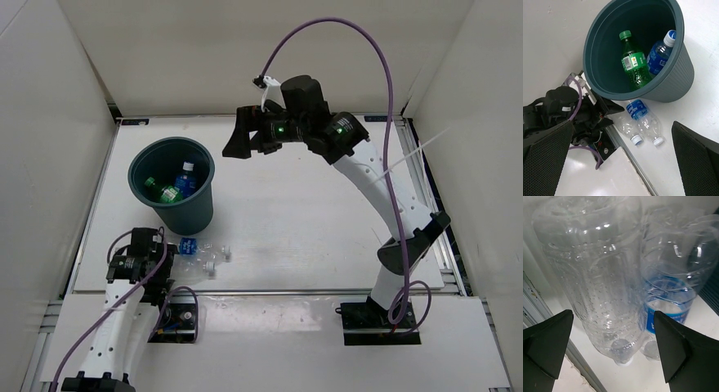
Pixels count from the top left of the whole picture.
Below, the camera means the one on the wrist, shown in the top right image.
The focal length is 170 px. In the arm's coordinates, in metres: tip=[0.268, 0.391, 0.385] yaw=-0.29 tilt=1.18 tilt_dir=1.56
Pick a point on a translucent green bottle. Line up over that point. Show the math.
Translucent green bottle: at (632, 64)
Spot straight below the gripper: (700, 134)
Error right in the image: about -0.111 m
Error up in the image: about 0.164 m
Image right, in the arm's axes = (cos(yaw), sin(yaw)) = (cos(-0.29), sin(-0.29)) = (0.958, -0.286)
Image up, in the arm's axes = (-sin(yaw), cos(yaw)) = (0.286, 0.958)
Move = error right * image right + error up * image up = -0.111 * (0.958, -0.286) + 0.164 * (0.286, 0.958) = (-0.059, 0.189) m
Target = tip + move = (0.268, 0.391) + (-0.059, 0.189) = (0.209, 0.580) m
Length of the move = sqrt((-0.059)^2 + 0.189^2) = 0.198 m
Lined up to begin with (within 0.02 m)? 0.198 >= 0.02, so no
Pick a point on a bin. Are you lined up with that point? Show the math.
Bin: at (680, 81)
Spot straight below the gripper: (700, 134)
Error right in the image: about -0.011 m
Error up in the image: about 0.114 m
Image right, in the arm's axes = (cos(yaw), sin(yaw)) = (cos(-0.29), sin(-0.29)) = (0.958, -0.286)
Image up, in the arm's axes = (-sin(yaw), cos(yaw)) = (0.286, 0.958)
Move = error right * image right + error up * image up = -0.011 * (0.958, -0.286) + 0.114 * (0.286, 0.958) = (0.022, 0.112) m
Target = tip + move = (0.268, 0.391) + (0.022, 0.112) = (0.290, 0.503) m
Length of the move = sqrt(0.022^2 + 0.112^2) = 0.114 m
Lined up (within 0.02 m)? 0.114 >= 0.02, so no
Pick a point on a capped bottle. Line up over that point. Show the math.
Capped bottle: at (660, 53)
Spot straight below the gripper: (700, 134)
Error right in the image: about -0.043 m
Error up in the image: about 0.179 m
Image right, in the arm's axes = (cos(yaw), sin(yaw)) = (cos(-0.29), sin(-0.29)) = (0.958, -0.286)
Image up, in the arm's axes = (-sin(yaw), cos(yaw)) = (0.286, 0.958)
Move = error right * image right + error up * image up = -0.043 * (0.958, -0.286) + 0.179 * (0.286, 0.958) = (0.010, 0.184) m
Target = tip + move = (0.268, 0.391) + (0.010, 0.184) = (0.278, 0.575) m
Length of the move = sqrt(0.010^2 + 0.184^2) = 0.184 m
Lined up to begin with (within 0.02 m)? 0.184 >= 0.02, so no
